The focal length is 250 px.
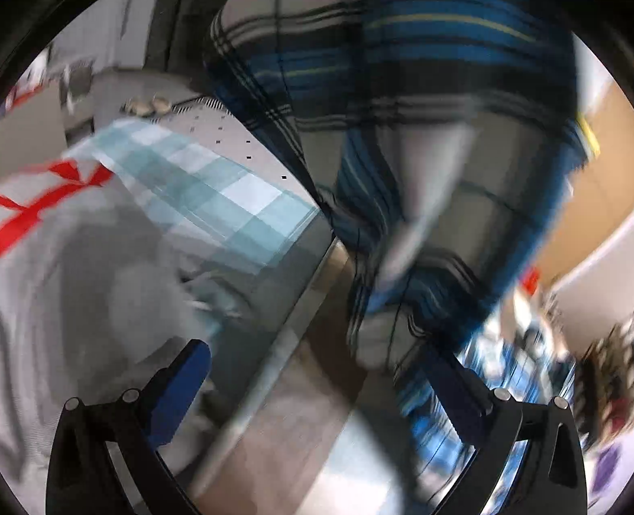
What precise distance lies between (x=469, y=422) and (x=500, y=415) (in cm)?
1.2

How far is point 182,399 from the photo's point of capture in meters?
0.071

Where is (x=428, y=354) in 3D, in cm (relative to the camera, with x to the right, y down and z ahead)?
(5.0, 4.3, 9.8)

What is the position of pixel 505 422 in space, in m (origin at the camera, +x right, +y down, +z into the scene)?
(0.055, 0.047, 0.045)

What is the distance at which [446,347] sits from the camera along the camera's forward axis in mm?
93

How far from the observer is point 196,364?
0.289ft

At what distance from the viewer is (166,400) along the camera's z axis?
0.061 m

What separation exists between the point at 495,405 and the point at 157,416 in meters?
0.106

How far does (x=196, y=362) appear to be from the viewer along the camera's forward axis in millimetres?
88

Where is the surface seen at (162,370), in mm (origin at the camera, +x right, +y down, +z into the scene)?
(-57, 41, 73)

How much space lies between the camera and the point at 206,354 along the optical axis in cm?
9.8

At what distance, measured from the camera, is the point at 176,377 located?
0.071 meters

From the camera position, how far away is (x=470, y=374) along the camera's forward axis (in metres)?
0.072

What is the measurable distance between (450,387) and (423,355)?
0.028 m

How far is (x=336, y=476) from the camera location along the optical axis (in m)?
0.109
